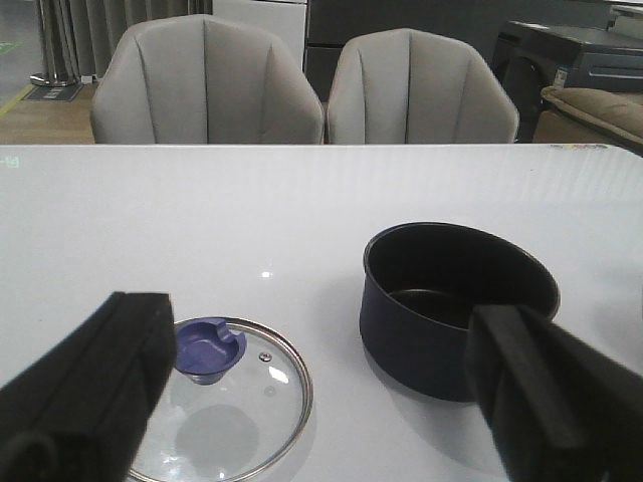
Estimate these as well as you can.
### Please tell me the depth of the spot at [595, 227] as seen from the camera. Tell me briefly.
Its depth is about 73.6 centimeters.

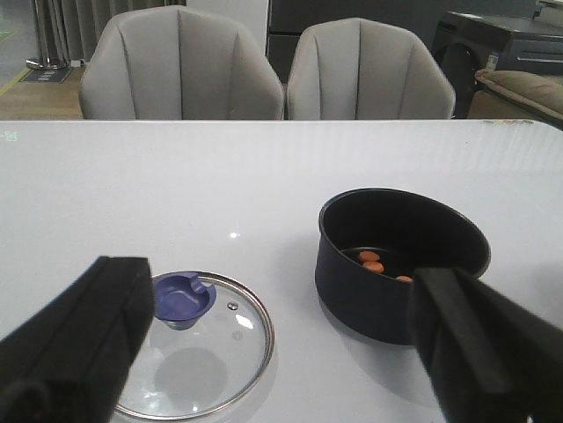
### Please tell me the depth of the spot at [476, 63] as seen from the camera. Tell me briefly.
Its depth is about 200.2 centimeters.

